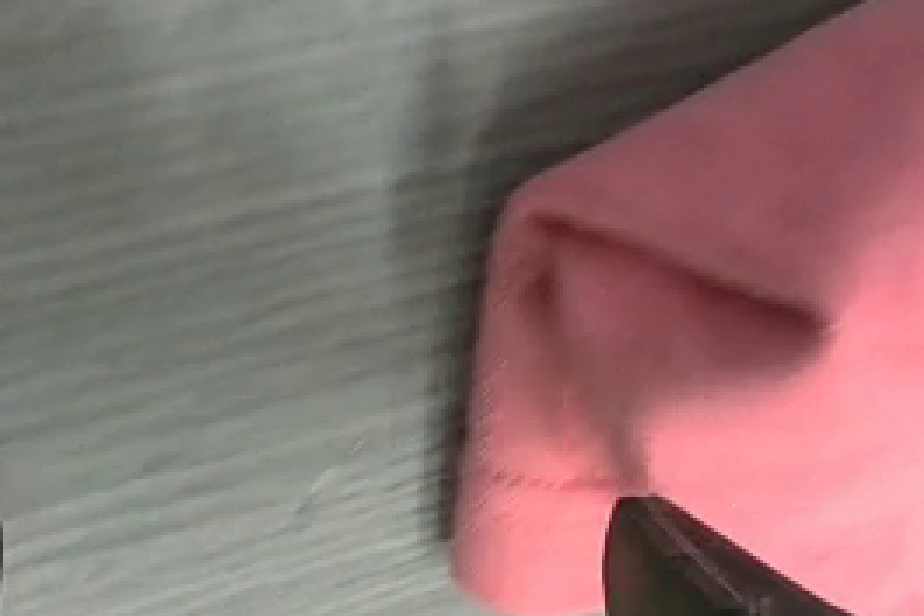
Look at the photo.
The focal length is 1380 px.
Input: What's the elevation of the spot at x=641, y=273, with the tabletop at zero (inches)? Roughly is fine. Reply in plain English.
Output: Its height is 1 inch.
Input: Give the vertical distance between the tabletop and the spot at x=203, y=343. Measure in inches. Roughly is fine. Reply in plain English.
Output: Its height is 0 inches.
